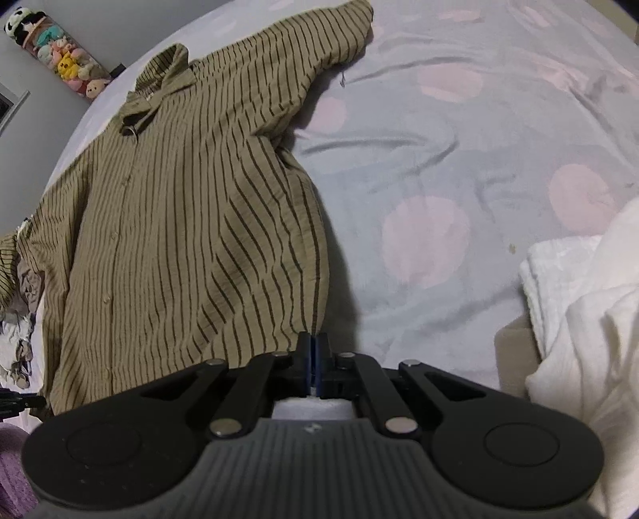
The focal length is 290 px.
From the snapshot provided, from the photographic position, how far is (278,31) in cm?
38.6

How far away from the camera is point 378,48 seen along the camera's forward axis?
282 millimetres

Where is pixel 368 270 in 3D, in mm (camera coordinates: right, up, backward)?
(39, -6, -204)

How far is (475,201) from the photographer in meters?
0.189

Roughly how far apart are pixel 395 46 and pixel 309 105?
0.454 ft

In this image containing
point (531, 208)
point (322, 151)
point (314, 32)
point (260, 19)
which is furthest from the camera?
point (260, 19)

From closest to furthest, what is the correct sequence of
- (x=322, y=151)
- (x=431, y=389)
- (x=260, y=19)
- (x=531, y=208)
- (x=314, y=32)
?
(x=431, y=389) < (x=531, y=208) < (x=322, y=151) < (x=314, y=32) < (x=260, y=19)

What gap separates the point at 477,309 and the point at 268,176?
18.4 centimetres

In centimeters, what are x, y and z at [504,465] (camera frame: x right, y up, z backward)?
(3.6, -3.8, -3.6)

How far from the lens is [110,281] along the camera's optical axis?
31.4cm

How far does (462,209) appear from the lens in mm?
191

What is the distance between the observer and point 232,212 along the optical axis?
0.763ft

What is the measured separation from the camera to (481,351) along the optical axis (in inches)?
6.18

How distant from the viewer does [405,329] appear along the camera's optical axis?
0.593 feet

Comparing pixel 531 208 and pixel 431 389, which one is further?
pixel 531 208

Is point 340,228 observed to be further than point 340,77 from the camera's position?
No

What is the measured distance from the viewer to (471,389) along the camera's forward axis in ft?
0.216

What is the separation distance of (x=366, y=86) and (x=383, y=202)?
0.149 m

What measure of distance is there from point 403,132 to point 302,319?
0.587ft

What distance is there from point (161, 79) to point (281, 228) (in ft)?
1.790

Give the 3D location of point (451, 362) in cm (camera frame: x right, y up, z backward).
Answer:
(8.8, -6.4, -16.2)

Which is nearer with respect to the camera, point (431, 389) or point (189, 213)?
point (431, 389)

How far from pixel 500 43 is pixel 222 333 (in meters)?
0.441
